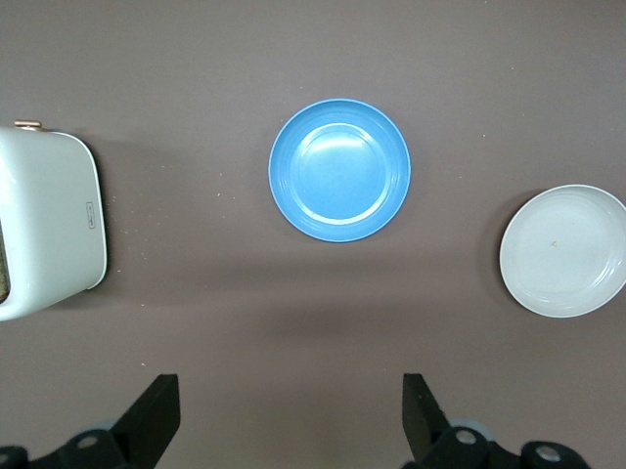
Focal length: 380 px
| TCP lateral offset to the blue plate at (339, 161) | 4.4 centimetres right |
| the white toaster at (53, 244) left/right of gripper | left |
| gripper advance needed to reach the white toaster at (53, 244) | 29.0 centimetres |
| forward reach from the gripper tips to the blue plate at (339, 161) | 39.4 centimetres |
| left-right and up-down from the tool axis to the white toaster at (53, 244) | 30.6 centimetres left, 3.0 centimetres up |
